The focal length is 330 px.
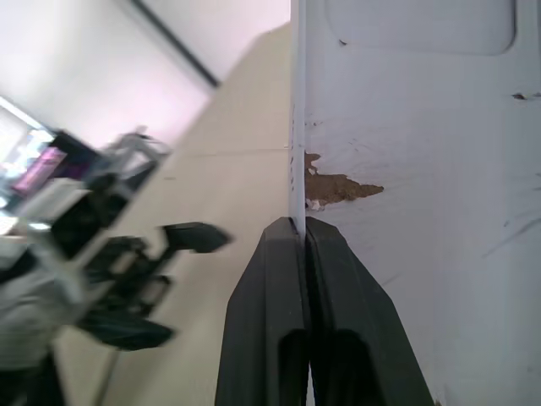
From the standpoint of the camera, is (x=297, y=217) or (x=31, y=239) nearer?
(x=297, y=217)

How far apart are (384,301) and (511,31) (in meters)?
0.157

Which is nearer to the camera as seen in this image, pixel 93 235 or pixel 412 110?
pixel 412 110

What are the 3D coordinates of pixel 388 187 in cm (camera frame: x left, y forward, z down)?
(-4.4, 12.1, -0.6)

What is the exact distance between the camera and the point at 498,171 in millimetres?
129

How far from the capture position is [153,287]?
26.1 cm

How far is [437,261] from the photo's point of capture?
116 millimetres

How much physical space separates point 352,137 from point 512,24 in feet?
0.335

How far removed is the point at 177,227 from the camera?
10.27 inches

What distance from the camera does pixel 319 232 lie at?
8.0 cm

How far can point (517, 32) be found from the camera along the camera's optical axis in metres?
0.149

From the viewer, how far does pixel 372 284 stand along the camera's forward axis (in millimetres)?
67

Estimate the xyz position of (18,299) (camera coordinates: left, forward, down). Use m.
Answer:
(0.159, 0.212, 0.062)

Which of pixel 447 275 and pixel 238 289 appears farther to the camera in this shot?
pixel 447 275

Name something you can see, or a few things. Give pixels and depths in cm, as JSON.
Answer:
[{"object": "lid", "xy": [422, 169], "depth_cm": 12.5}]

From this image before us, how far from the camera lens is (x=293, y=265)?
7.0 cm
